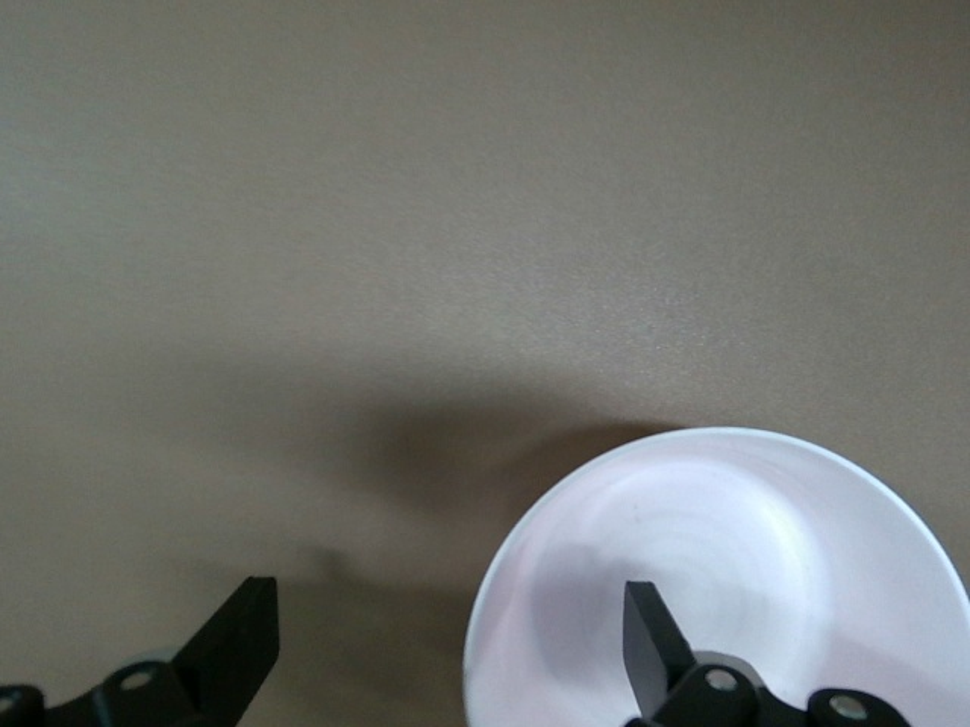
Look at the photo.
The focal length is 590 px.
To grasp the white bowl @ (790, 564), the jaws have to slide right.
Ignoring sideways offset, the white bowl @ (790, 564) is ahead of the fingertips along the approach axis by 1.1 cm.
